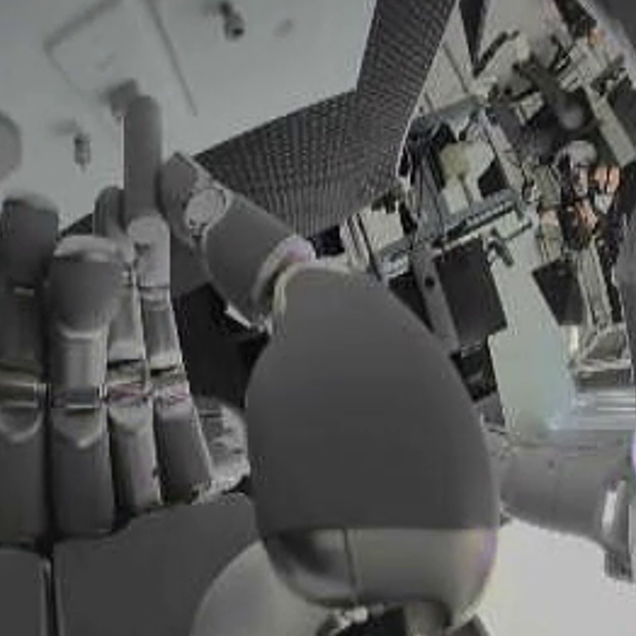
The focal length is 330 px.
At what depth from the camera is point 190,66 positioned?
0.621ft

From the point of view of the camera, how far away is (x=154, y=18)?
0.470 feet

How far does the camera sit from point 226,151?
31.3 centimetres

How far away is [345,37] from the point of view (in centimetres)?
23.7

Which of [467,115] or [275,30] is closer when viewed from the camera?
[275,30]

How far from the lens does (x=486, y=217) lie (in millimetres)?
1192

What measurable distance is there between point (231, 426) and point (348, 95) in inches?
11.80

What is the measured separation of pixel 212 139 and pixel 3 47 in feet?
0.652

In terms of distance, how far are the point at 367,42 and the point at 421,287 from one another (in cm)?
104.0

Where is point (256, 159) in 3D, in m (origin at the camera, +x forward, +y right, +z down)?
(0.354, -0.066, -0.147)

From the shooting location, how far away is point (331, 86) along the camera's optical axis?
28.9 cm

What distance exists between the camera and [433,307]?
1219 mm

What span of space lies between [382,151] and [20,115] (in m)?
0.457

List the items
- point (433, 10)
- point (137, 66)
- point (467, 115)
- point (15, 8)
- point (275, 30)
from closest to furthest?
point (15, 8), point (137, 66), point (275, 30), point (433, 10), point (467, 115)

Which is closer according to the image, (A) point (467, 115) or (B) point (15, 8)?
(B) point (15, 8)

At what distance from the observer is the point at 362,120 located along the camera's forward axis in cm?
37.7

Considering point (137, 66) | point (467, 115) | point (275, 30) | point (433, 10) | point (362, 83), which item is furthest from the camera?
point (467, 115)

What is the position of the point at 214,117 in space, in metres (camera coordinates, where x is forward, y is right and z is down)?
(0.254, -0.084, -0.143)

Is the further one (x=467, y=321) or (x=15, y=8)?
(x=467, y=321)

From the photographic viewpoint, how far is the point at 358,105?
13.67 inches

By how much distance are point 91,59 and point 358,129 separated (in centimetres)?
32.4

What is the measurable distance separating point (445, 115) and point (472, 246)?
1.365ft

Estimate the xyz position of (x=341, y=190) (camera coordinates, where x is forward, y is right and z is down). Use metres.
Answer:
(0.548, 0.044, -0.172)
